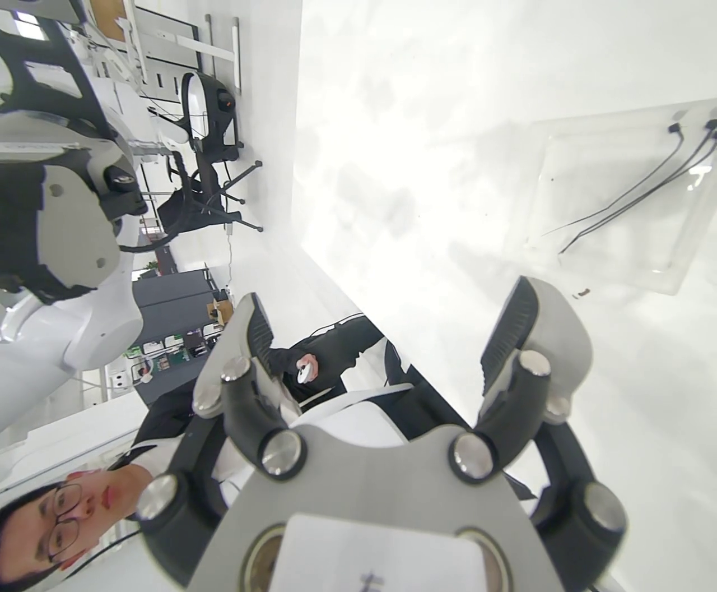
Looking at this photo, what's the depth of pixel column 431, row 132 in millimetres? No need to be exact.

251

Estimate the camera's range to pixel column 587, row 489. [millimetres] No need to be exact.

62

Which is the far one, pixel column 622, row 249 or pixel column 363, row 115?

pixel column 363, row 115

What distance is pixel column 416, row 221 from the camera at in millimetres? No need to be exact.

287

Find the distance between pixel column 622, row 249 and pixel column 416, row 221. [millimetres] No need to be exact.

176

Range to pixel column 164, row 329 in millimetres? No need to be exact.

3597

